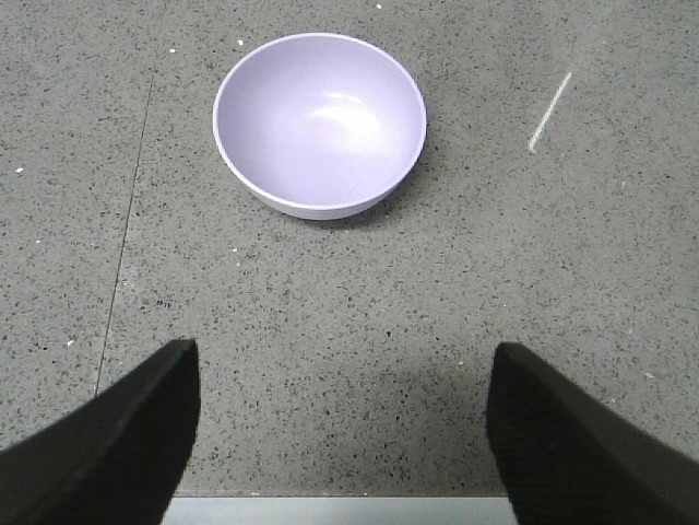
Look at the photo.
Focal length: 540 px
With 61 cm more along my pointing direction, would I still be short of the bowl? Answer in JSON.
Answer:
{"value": false}
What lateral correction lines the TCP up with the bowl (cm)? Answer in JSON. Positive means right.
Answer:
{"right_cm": -1.8}
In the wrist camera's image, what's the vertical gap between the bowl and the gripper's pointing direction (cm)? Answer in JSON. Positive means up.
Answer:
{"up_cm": 1.5}
